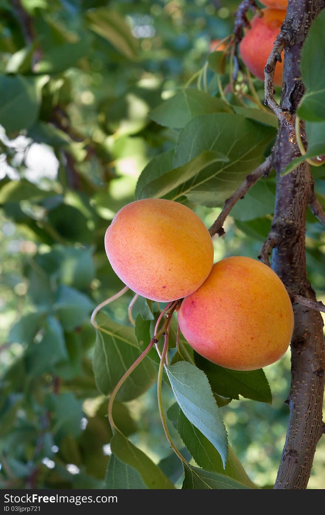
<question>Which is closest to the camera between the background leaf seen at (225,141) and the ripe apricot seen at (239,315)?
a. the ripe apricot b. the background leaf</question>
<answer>a</answer>
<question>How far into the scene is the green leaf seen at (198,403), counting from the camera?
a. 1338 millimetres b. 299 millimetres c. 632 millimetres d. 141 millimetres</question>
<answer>b</answer>
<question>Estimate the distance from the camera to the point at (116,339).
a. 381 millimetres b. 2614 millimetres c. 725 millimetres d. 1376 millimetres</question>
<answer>a</answer>
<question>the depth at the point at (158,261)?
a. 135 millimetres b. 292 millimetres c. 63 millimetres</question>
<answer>b</answer>
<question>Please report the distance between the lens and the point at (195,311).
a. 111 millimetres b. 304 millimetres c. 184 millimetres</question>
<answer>b</answer>
